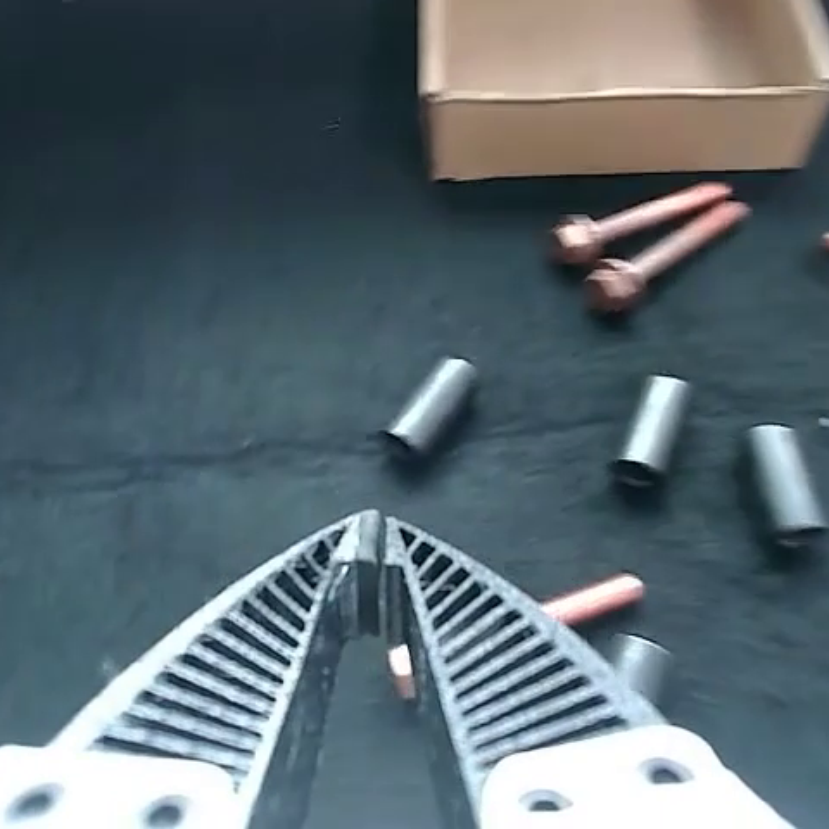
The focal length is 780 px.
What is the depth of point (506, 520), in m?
0.265
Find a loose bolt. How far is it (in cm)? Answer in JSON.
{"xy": [591, 601], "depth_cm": 23.9}
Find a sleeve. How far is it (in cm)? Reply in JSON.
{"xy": [639, 664], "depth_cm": 22.6}
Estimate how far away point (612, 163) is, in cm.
37.8
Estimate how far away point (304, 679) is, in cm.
9.8
